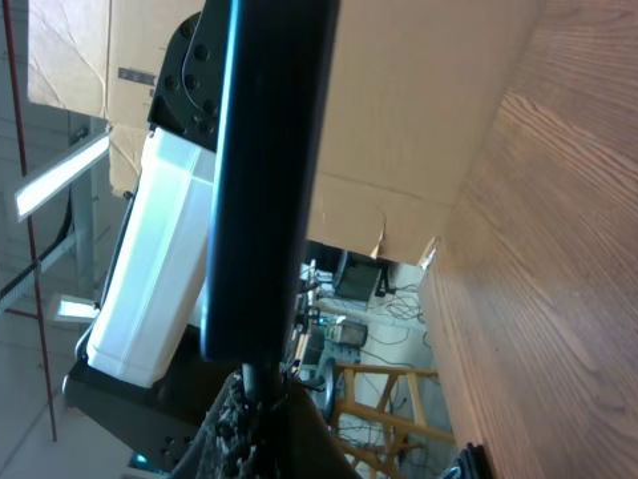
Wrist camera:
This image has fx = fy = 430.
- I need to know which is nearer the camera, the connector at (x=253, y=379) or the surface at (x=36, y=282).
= connector at (x=253, y=379)
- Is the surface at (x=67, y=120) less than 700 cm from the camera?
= yes
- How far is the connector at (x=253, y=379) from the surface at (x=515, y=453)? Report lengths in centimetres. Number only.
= 51.0
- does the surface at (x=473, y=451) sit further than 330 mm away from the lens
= yes
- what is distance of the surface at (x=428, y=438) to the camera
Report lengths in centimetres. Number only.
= 232.4
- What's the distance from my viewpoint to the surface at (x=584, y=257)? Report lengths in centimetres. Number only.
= 45.7
